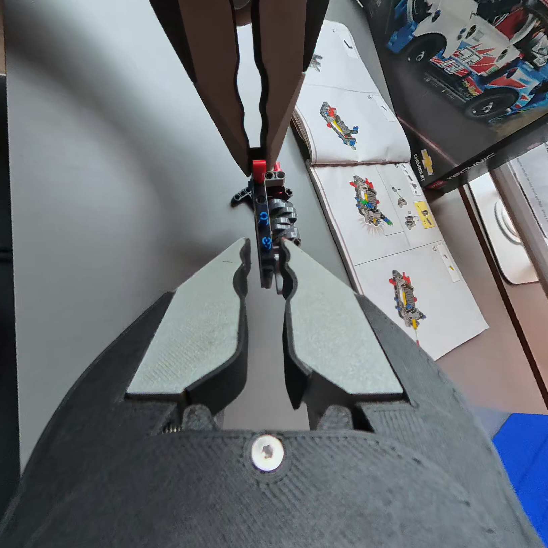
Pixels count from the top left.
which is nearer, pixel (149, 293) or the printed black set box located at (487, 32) The nearer to the camera, of pixel (149, 293) and the printed black set box located at (487, 32), is pixel (149, 293).
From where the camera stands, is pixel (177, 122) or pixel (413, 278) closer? When pixel (177, 122) and pixel (413, 278) are compared by distance to the camera, the closer is pixel (177, 122).
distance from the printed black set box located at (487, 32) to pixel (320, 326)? Measured in 3D, the distance from the printed black set box located at (487, 32) to pixel (320, 326) is 46.8cm.
